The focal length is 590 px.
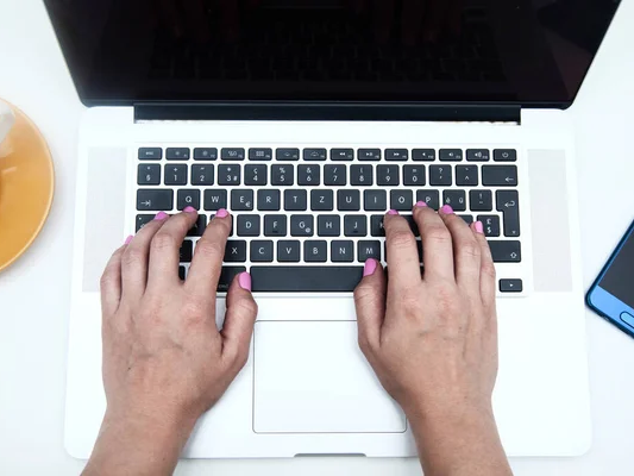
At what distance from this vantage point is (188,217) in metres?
0.61

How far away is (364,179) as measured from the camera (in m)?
0.63

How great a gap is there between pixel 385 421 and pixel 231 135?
343mm

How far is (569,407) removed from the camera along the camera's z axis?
2.01 ft

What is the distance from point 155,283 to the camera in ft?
1.96

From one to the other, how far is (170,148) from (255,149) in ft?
0.29

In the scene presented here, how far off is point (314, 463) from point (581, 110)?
1.63 ft

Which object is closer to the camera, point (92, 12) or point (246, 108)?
point (92, 12)

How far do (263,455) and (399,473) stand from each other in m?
0.15

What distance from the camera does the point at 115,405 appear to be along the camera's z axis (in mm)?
582

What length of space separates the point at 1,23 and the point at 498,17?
0.54m

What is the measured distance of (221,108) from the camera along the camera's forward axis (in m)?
0.64

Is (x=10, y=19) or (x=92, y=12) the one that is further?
(x=10, y=19)

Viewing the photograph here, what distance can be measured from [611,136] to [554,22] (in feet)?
0.62

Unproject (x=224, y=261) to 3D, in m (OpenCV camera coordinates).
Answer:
(-0.10, 0.02, 0.61)

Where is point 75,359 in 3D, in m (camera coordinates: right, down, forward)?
(-0.25, 0.13, 0.61)

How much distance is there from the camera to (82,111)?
2.17ft

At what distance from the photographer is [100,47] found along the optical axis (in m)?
0.57

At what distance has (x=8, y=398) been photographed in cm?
64

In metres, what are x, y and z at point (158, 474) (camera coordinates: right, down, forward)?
(-0.15, 0.22, 0.56)
